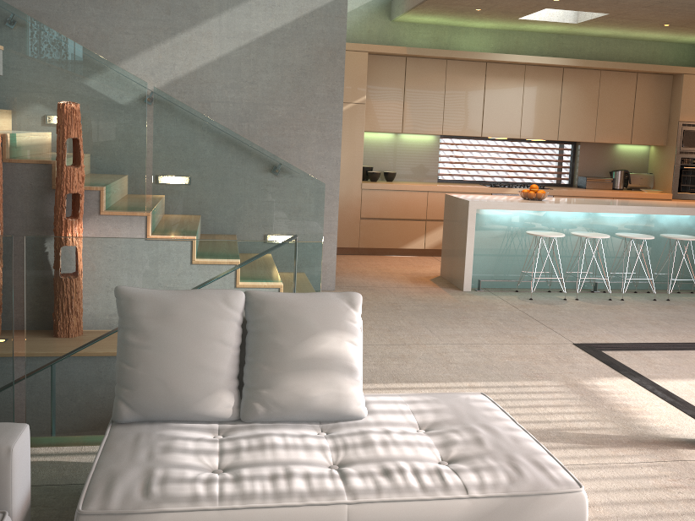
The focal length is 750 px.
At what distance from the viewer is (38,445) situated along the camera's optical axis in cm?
350

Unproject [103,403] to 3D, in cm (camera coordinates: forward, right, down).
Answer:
(351, -113, 66)

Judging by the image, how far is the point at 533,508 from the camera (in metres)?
2.40

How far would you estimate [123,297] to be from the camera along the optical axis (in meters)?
2.82

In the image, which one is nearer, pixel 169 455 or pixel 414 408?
pixel 169 455

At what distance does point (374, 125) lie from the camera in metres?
9.23

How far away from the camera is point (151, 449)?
2563mm

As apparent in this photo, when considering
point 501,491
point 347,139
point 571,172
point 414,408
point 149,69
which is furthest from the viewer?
point 571,172

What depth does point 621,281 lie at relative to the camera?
7.69 m

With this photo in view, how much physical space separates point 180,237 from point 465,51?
18.6 ft

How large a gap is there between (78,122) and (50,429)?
2.36 metres

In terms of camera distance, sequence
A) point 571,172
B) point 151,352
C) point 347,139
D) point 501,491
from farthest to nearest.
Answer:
point 571,172 > point 347,139 > point 151,352 > point 501,491

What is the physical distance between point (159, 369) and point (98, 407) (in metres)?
0.92

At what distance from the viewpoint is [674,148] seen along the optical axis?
9768 mm

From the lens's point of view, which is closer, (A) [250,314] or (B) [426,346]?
(A) [250,314]

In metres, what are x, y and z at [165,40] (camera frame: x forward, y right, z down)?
(6.52, -1.60, -1.94)

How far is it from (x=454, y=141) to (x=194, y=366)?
7.73 metres

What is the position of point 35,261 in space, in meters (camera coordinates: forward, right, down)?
(3.35, -1.39, 0.00)

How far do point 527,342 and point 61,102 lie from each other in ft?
12.2

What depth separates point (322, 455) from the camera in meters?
2.61

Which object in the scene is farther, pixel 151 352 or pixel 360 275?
pixel 360 275

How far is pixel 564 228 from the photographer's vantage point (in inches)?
300

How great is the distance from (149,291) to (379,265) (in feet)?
19.3
